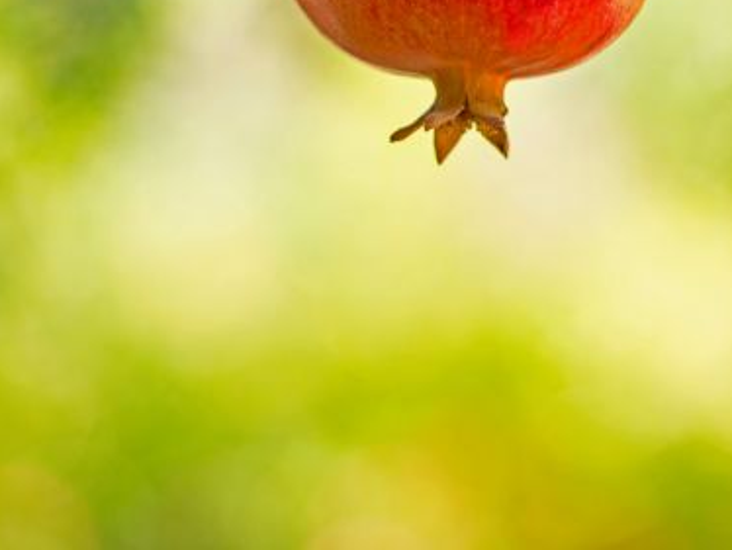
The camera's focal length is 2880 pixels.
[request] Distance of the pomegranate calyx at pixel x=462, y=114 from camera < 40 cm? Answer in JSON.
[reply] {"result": false}
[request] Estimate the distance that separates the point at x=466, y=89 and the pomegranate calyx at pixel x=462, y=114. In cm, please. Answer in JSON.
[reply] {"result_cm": 0.7}
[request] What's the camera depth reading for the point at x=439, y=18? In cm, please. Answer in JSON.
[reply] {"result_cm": 62.9}
